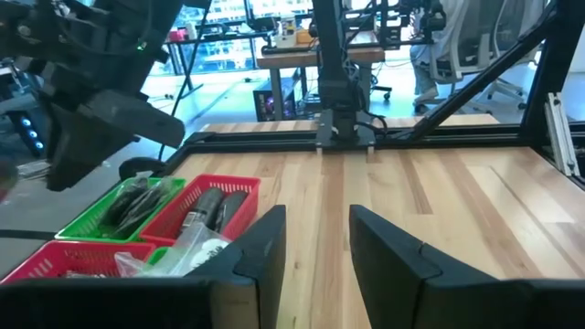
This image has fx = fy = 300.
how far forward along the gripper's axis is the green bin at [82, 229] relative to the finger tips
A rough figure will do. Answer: roughly 10 inches
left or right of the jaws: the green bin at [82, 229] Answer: left
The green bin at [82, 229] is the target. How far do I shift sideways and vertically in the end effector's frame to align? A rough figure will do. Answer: left by 12 inches and down by 7 inches
